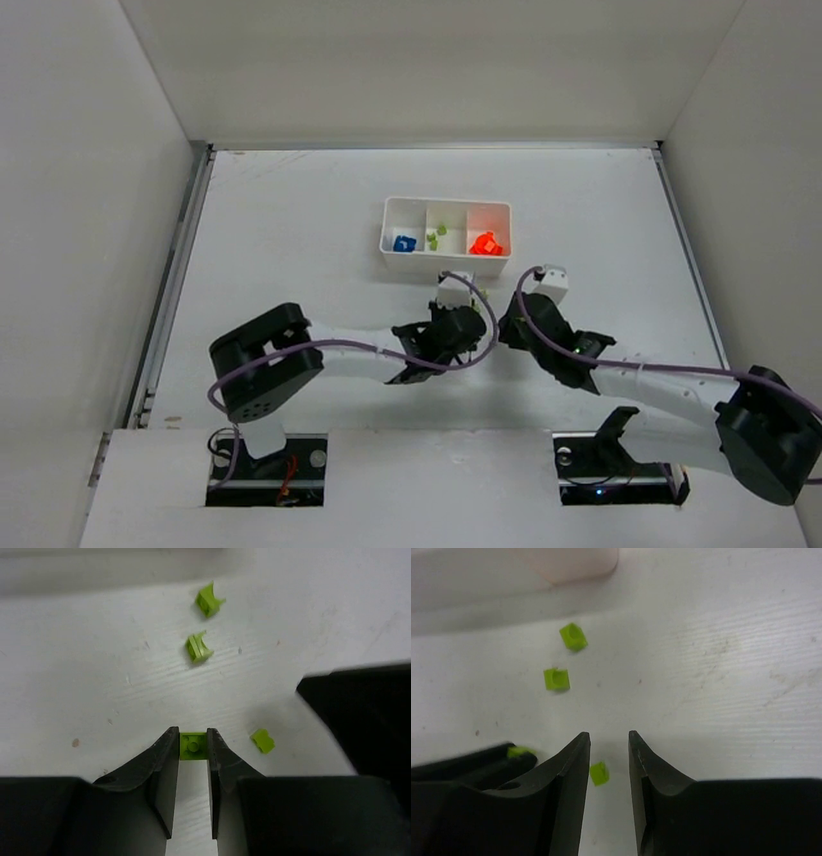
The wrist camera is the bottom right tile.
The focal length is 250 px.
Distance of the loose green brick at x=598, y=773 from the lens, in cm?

19.4 centimeters

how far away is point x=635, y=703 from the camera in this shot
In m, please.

0.191 meters

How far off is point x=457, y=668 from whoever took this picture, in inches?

9.6 inches

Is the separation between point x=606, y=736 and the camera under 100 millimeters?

no

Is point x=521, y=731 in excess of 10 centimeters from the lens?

yes

